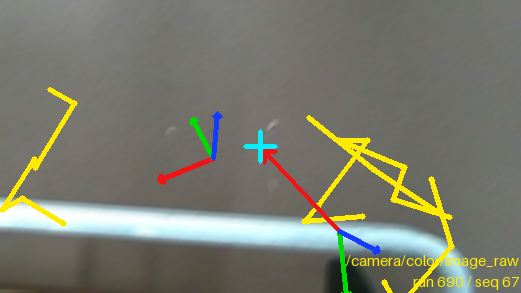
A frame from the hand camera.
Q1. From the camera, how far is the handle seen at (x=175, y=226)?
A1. approx. 16.3 cm

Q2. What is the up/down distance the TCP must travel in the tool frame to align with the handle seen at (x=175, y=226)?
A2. up by 1.8 cm

